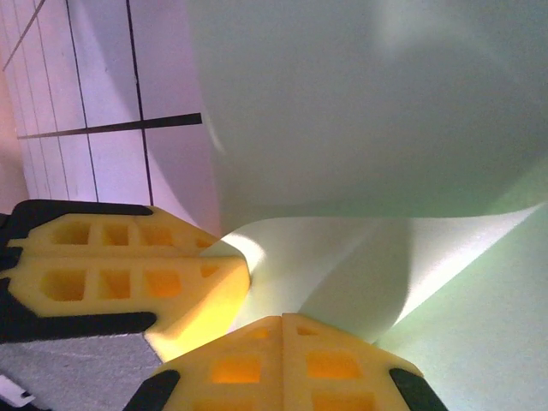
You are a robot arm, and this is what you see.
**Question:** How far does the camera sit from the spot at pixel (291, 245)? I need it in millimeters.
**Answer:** about 97 millimeters

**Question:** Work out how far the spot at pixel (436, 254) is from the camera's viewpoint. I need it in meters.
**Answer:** about 0.066 meters

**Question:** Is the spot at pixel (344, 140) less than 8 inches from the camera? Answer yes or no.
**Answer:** yes

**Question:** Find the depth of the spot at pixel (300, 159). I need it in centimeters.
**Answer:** about 9.0 centimeters

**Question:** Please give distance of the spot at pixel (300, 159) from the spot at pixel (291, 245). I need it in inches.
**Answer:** about 1.0 inches

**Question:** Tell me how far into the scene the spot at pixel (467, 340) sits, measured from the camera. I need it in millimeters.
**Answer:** about 66 millimeters

